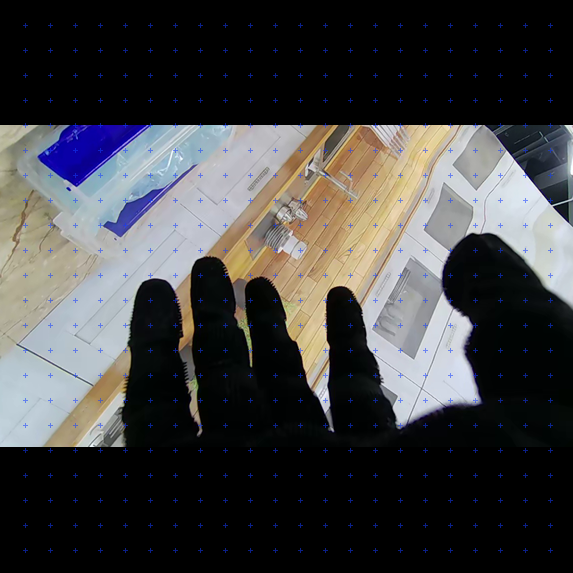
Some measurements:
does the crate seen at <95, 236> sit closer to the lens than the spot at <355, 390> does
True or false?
false
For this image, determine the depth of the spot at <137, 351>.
0.093 metres
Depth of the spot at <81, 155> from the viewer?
0.191 metres
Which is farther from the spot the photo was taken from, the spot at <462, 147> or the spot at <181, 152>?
the spot at <462, 147>
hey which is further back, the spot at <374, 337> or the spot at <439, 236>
the spot at <439, 236>
